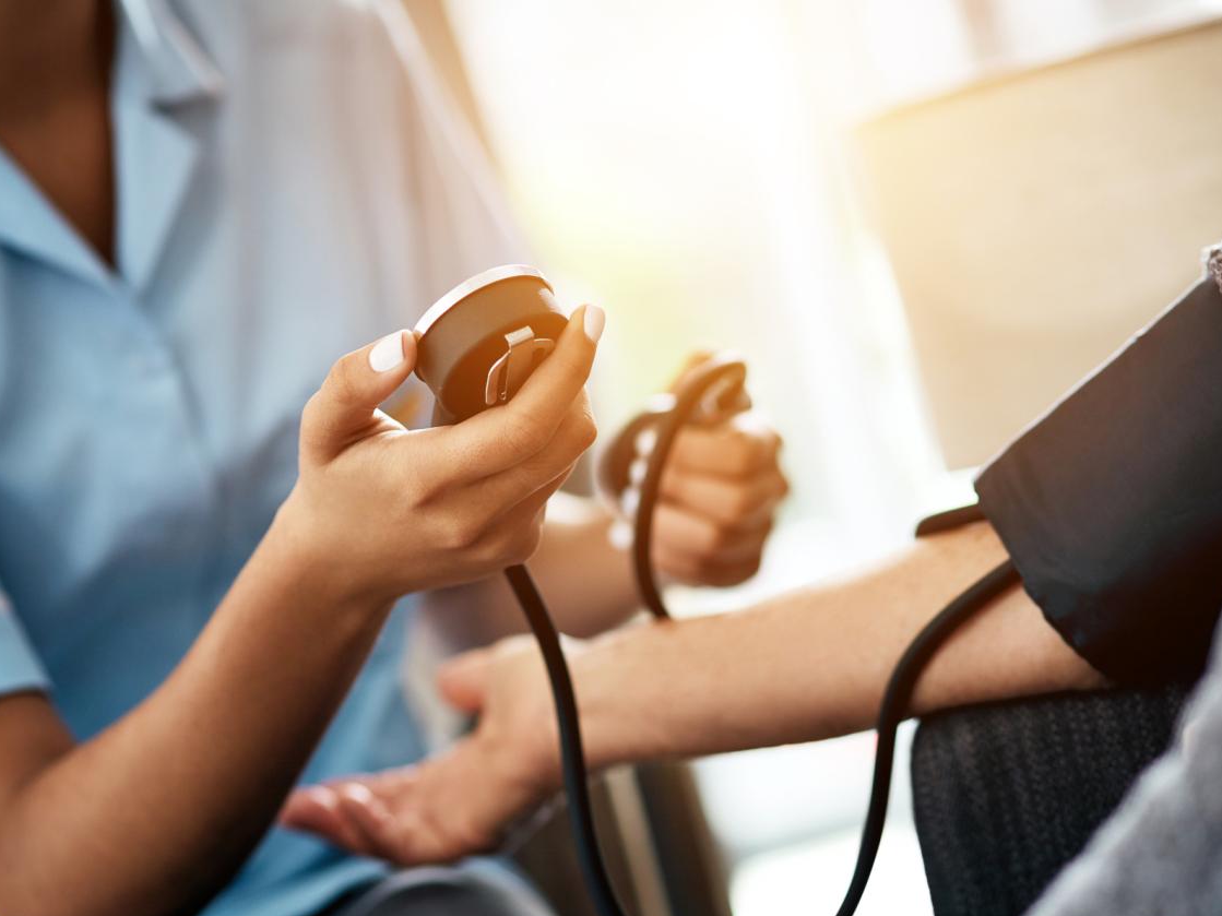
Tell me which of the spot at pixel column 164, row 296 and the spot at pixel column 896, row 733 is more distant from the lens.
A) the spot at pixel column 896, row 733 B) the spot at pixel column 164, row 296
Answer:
B
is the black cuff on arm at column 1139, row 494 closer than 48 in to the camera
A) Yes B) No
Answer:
A
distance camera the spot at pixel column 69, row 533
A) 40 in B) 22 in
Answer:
A
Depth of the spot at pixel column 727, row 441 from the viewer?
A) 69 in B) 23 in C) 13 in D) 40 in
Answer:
D
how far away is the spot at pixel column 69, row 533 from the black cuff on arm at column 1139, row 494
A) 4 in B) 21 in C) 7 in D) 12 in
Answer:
B
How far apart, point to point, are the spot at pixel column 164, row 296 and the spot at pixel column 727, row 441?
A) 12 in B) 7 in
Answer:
A
